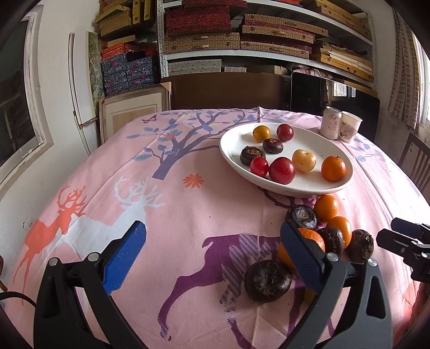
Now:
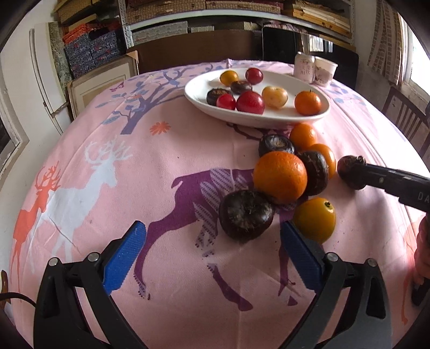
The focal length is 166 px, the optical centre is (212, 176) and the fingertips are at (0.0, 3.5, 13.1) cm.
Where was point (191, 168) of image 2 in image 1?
[222, 230]
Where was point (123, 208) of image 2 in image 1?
[152, 257]
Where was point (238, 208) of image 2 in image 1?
[263, 277]
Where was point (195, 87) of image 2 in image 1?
[229, 141]
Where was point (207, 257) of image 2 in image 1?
[228, 312]
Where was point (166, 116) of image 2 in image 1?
[200, 168]
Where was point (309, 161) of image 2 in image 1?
[329, 238]
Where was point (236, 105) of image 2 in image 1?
[268, 170]
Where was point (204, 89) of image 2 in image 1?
[237, 144]
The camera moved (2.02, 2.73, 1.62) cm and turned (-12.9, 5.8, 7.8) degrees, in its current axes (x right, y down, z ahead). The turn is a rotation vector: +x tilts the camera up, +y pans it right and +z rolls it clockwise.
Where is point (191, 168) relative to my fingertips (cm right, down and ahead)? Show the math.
In image 1: (222, 230)
Lens distortion: too large to triangulate
Depth by eye ≈ 17.6 cm
Right of the camera = (x − centre x) × depth ÷ focal length = (191 − 212) × 17.6 ÷ 166 = -2.2 cm
Down from the camera = (y − centre y) × depth ÷ focal length = (168 − 176) × 17.6 ÷ 166 = -0.8 cm
From the fingertips = (right, down, depth) − fingertips = (-2.2, -0.8, 17.6) − (0.0, 3.5, 13.1) = (-2.2, -4.3, 4.5) cm
Between the fingers? no
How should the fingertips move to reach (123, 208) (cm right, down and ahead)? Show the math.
In image 1: (152, 257)
Lens distortion: too large to triangulate
Depth by eye ≈ 14.7 cm
Right of the camera ≈ -9.0 cm
Down from the camera ≈ 3.2 cm
From the fingertips = (right, down, depth) − fingertips = (-9.0, 3.2, 14.7) − (0.0, 3.5, 13.1) = (-9.0, -0.3, 1.6) cm
Between the fingers? no
